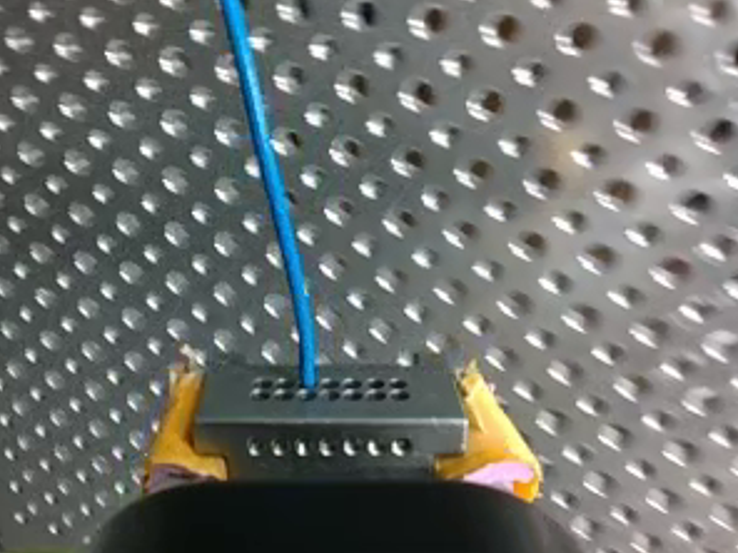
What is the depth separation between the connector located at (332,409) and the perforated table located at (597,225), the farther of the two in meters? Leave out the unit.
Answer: 0.108
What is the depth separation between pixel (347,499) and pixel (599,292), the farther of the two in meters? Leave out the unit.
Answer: 0.150
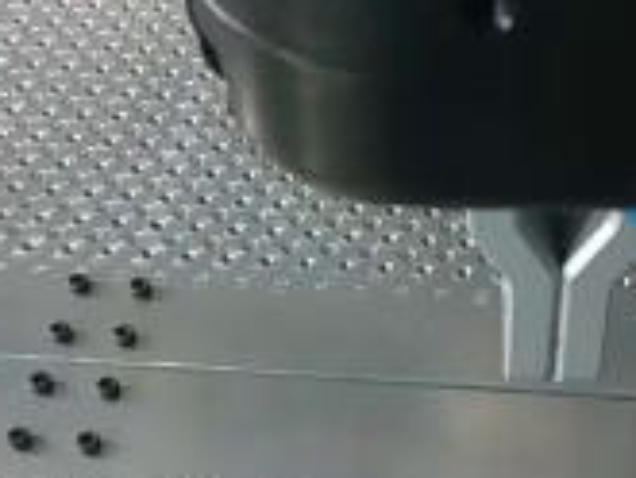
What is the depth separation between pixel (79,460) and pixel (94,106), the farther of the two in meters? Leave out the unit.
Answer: 0.165
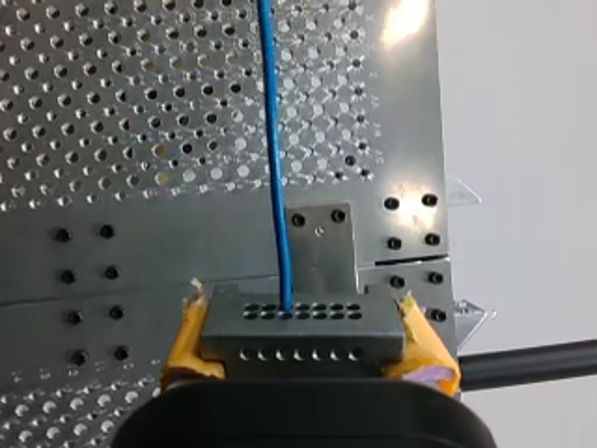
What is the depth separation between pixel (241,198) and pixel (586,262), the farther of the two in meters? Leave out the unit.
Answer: 0.067
